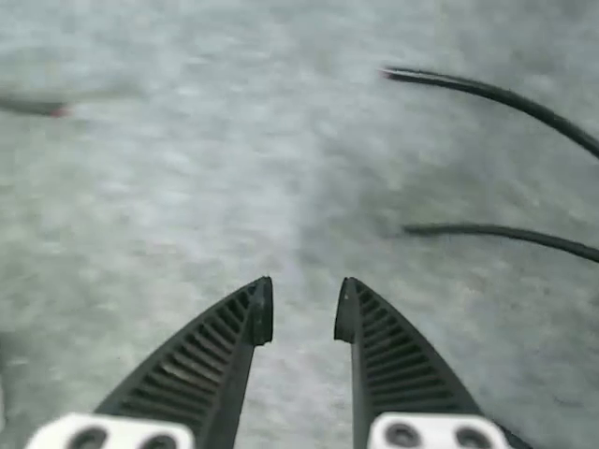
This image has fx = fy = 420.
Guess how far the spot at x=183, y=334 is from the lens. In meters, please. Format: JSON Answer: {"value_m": 0.102}
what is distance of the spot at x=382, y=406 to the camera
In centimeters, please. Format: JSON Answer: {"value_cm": 8.3}
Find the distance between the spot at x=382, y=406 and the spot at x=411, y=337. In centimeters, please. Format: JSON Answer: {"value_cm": 2.3}
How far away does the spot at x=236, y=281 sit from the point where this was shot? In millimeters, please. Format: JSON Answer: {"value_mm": 175}
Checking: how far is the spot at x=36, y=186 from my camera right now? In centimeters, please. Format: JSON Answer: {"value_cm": 19.0}
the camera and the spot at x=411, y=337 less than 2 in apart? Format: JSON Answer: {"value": false}
